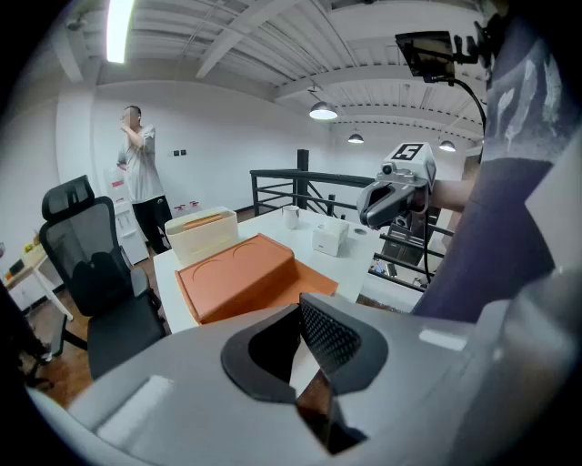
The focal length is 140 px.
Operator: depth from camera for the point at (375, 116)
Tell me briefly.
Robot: Its depth is about 2.90 m.
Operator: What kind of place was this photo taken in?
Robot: It was taken in an indoor workspace with white walls and exposed ceiling beams.
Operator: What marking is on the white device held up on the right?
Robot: It has a black-and-white square marker pattern on it.
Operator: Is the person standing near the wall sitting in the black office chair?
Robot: No, the chair is empty.
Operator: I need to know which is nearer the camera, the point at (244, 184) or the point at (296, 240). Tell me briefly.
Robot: It's the point at (296, 240).
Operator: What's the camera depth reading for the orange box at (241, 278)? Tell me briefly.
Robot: I'd estimate 0.28 m.
